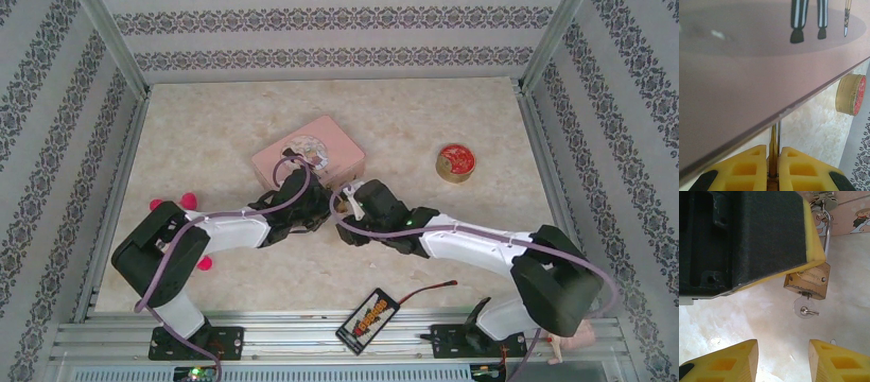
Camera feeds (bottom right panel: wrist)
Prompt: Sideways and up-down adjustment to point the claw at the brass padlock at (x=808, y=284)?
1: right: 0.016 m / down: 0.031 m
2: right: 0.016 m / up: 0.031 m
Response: 2

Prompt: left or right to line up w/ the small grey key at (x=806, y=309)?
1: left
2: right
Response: 2

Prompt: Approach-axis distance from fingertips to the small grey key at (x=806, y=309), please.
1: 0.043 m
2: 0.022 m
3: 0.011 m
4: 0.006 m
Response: 2

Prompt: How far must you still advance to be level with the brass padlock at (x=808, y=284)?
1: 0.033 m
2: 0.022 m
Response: 2

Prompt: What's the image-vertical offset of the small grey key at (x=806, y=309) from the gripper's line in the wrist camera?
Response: Up: 0.013 m

